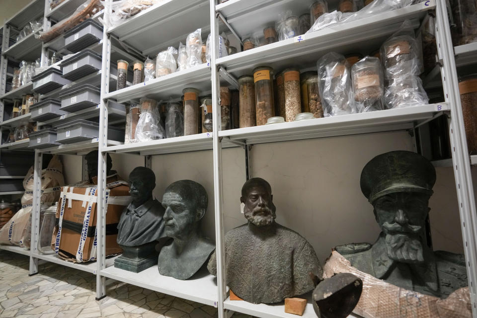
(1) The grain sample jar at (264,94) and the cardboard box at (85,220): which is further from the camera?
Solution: the cardboard box
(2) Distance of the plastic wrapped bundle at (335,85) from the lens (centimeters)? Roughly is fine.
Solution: 116 cm
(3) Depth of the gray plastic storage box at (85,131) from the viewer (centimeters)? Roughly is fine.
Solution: 173 cm
